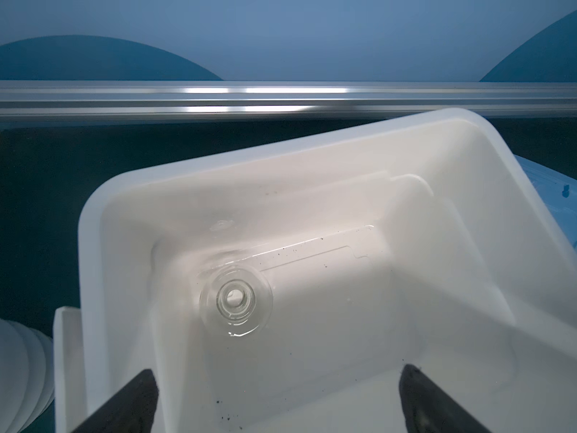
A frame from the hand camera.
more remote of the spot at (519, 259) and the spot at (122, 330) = spot at (519, 259)
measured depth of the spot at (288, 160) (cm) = 19.4
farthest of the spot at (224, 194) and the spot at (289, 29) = spot at (289, 29)
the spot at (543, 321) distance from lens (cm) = 19.8
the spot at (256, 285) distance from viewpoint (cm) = 30.3
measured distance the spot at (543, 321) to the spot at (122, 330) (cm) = 31.0
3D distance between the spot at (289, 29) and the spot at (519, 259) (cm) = 31.5
